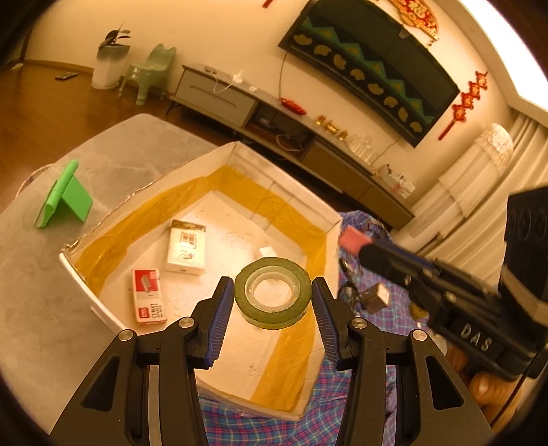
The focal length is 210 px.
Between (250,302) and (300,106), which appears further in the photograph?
(300,106)

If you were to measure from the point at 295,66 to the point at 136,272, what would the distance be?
1.76 meters

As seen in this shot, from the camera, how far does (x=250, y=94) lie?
1237mm

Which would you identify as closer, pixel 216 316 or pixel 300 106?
pixel 216 316

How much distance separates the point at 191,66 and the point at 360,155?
152.0cm

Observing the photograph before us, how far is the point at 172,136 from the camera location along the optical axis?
46.4 cm

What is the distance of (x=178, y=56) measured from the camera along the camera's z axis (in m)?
1.26

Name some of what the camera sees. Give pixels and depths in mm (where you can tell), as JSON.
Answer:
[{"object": "white box", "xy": [82, 274]}, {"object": "green phone stand", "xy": [63, 199]}, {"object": "red staple box", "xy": [148, 296], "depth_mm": 211}, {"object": "green tape roll", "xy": [273, 293], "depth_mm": 325}, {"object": "white packet", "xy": [187, 248], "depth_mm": 271}]

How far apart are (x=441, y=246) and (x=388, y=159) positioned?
3.372 ft

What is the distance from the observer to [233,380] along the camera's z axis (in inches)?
8.22

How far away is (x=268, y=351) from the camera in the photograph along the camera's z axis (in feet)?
0.84

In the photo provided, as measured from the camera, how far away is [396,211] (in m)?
1.64

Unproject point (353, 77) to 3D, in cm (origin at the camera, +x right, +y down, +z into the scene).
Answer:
(62.6, -113.8, 122.1)

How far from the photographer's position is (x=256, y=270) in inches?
5.23

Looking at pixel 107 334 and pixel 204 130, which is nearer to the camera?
pixel 107 334

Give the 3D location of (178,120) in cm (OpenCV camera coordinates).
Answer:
(-74.1, -85.7, 142.4)

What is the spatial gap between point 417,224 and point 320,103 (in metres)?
1.42

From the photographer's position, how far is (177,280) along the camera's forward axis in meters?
0.26
